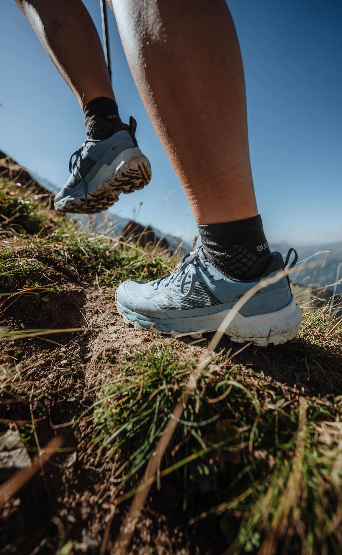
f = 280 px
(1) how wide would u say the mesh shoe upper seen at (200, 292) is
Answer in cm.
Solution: It measures about 10 centimeters.
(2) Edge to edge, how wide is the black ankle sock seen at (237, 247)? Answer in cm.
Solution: Close to 10 centimeters.
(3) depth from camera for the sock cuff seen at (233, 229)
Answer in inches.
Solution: Around 15 inches.
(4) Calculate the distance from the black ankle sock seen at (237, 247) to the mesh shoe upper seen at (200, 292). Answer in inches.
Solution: The distance is about 4 inches.
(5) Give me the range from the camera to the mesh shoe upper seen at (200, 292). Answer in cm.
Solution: I'd estimate 44 centimeters.
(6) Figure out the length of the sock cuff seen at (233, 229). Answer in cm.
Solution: It's about 9 centimeters long.
